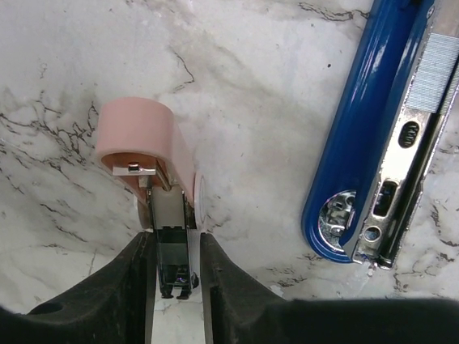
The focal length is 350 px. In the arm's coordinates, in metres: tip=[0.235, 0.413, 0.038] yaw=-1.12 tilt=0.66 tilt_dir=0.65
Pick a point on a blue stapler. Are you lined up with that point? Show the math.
Blue stapler: pixel (422, 32)
Where the gripper would land if it went straight down: (178, 238)
Error right in the image ≈ 0.083 m
Error up in the image ≈ 0.078 m
Image right, in the arm's axes = (cos(yaw), sin(yaw)) = (cos(-1.12), sin(-1.12)) = (0.436, -0.900)
Image up, in the arm's axes = (-sin(yaw), cos(yaw)) = (0.900, 0.436)
Move = error right × image right + error up × image up = 0.083 × (0.436, -0.900) + 0.078 × (0.900, 0.436) = (0.106, -0.041) m
Target = tip + move = (0.235, 0.413) + (0.106, -0.041) = (0.341, 0.372) m
Length of the move = √(0.106² + (-0.041)²) = 0.114 m
Lined up (within 0.02 m)? 0.114 ≥ 0.02, so no
